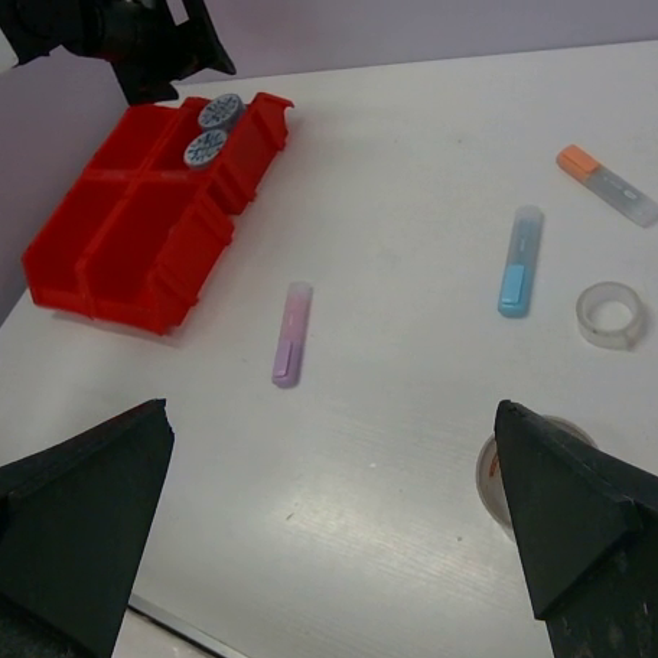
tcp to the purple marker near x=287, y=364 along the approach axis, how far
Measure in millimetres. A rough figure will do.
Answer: approximately 254 millimetres
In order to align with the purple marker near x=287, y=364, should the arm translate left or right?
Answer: left
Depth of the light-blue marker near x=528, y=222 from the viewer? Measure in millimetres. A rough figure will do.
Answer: approximately 532 millimetres
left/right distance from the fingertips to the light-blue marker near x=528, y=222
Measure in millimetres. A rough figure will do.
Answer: right by 169 millimetres
